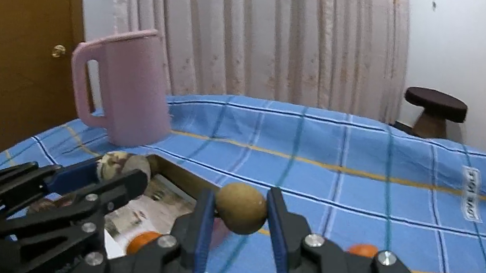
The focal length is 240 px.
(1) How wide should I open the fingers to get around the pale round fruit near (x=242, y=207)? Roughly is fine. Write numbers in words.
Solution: twenty-two millimetres
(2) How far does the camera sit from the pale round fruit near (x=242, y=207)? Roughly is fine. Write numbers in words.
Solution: one hundred eight millimetres
